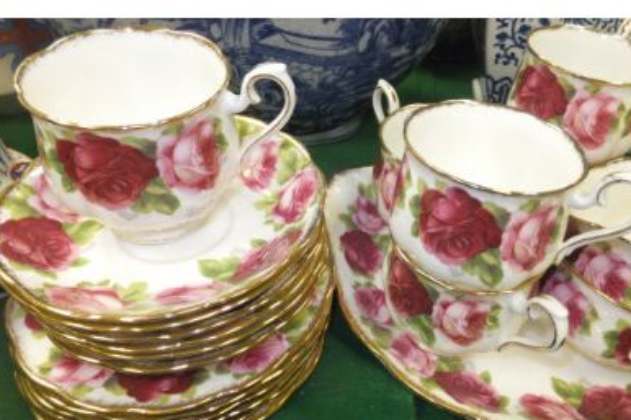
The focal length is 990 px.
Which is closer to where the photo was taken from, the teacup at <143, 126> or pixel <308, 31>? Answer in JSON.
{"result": "teacup at <143, 126>"}

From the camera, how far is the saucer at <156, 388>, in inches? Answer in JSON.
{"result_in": 16.4}

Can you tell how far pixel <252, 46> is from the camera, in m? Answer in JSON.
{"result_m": 0.506}

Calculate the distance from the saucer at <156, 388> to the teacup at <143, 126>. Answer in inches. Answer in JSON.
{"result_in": 4.4}

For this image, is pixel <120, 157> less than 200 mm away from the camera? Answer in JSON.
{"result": false}

